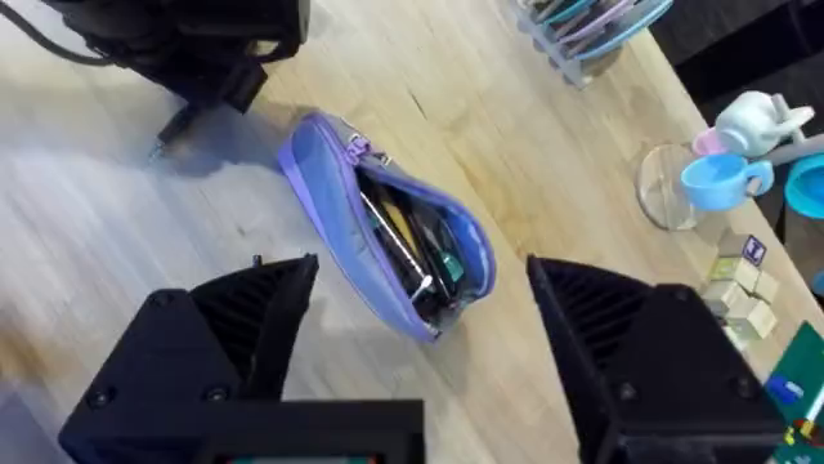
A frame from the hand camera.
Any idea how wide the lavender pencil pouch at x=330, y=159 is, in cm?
I'd estimate 9.7cm.
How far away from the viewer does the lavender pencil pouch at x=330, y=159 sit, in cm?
I'd say 36.5cm.
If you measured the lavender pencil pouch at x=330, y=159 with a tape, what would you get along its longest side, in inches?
That's around 8.3in.
